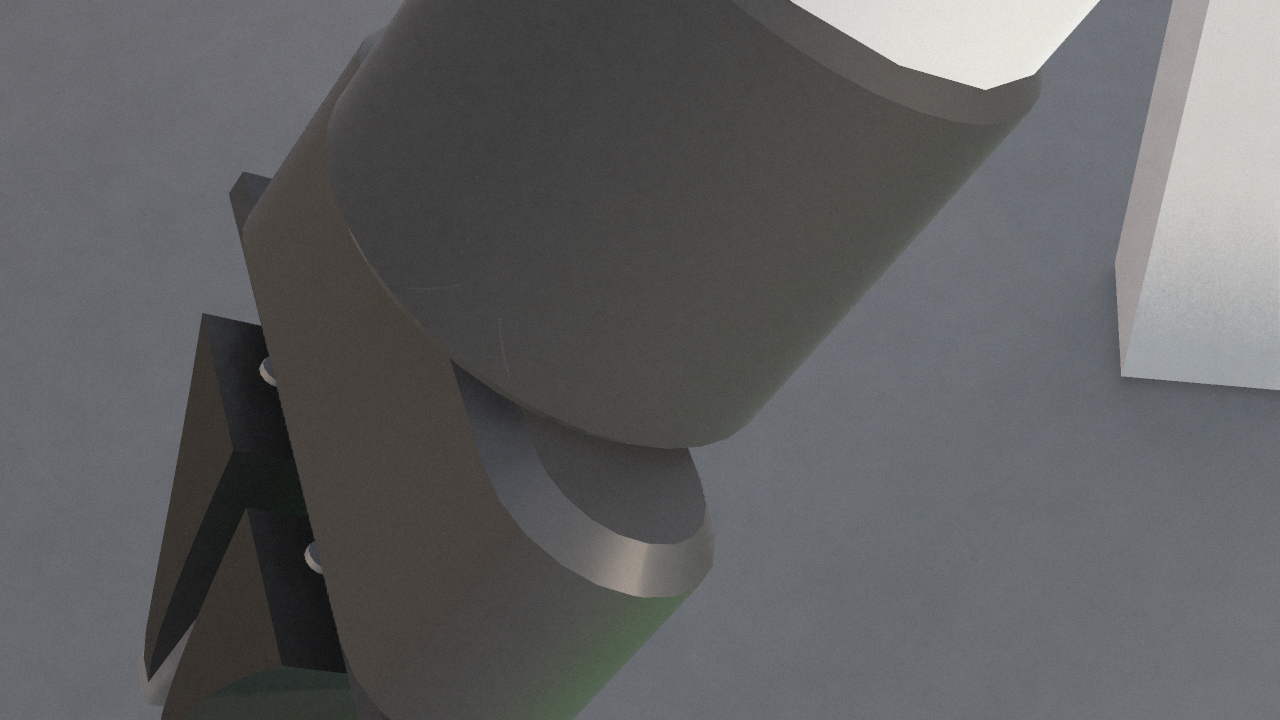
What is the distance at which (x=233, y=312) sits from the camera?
2.117 metres

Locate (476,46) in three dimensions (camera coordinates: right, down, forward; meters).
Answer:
(-0.019, -0.036, 0.256)

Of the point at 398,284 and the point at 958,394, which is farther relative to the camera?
the point at 958,394

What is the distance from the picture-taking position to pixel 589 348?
26.3 centimetres

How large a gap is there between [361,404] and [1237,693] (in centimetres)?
163.2

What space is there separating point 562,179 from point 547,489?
0.038 meters

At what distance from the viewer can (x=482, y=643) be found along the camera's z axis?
273 millimetres

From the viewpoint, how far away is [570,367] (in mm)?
265

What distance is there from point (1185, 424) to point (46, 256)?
1.089 meters

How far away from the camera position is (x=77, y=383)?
2.049 m

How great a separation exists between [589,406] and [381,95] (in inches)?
1.78

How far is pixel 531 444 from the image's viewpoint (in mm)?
269

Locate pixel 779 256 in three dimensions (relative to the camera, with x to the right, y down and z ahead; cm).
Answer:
(1.6, -1.2, 25.7)

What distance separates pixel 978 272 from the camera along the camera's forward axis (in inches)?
85.46

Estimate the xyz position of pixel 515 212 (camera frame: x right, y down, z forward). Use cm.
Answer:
(-1.4, -1.7, 25.6)

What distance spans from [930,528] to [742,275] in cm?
170.5

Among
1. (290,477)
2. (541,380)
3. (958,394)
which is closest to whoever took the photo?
(541,380)

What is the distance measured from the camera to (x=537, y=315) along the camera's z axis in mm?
261

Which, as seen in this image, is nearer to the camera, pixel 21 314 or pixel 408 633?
pixel 408 633

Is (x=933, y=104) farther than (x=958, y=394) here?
No

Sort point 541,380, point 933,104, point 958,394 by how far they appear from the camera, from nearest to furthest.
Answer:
point 933,104, point 541,380, point 958,394

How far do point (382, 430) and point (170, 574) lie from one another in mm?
67

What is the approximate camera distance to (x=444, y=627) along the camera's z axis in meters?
0.274
